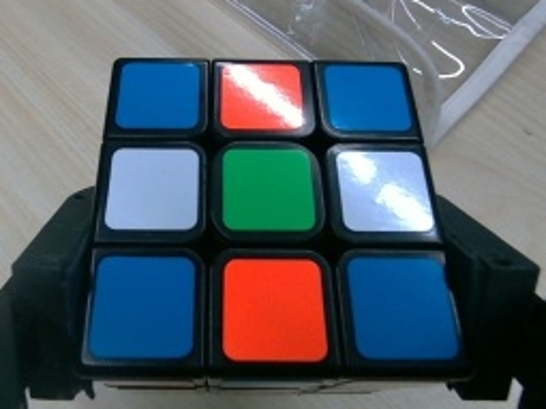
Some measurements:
**Estimate the colour cube's real width, not how big it looks in the image. I need it in m. Tell me briefly.**
Just about 0.057 m.

